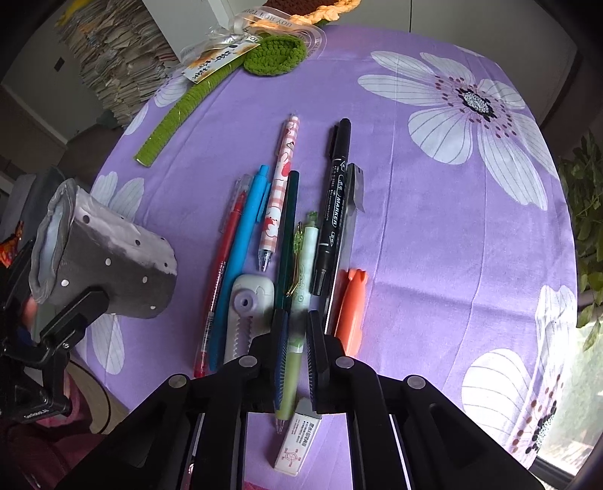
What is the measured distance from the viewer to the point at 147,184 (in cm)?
19.1

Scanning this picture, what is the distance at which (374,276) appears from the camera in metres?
0.131

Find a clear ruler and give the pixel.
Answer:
(352, 211)

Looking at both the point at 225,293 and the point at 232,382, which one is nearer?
the point at 232,382

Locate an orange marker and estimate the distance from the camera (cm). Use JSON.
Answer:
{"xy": [351, 313], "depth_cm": 12.0}

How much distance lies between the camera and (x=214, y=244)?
0.156 metres

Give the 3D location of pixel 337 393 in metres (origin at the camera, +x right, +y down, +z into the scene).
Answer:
(0.013, 0.049, 0.072)

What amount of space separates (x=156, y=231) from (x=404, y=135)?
0.725ft

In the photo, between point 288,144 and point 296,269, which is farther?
point 288,144

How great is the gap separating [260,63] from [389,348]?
31.9 centimetres

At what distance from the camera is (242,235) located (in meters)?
0.145

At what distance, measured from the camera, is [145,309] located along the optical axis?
130mm

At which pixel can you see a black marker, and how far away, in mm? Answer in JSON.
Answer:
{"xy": [334, 204], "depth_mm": 137}

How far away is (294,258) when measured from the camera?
13.8 centimetres

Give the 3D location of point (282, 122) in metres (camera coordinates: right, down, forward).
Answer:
(-0.015, -0.118, 0.179)

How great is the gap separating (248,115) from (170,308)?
0.185m

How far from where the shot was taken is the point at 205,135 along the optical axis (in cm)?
19.3

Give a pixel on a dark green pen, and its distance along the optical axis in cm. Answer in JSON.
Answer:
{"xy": [288, 226], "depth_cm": 14.4}

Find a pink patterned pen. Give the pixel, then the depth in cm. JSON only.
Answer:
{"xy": [281, 189], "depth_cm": 14.9}

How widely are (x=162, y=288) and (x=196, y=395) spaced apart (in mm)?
99

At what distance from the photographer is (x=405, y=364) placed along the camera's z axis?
0.113 metres

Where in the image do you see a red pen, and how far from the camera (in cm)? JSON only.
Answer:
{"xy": [219, 270], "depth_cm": 14.2}

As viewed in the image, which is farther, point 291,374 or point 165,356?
point 165,356
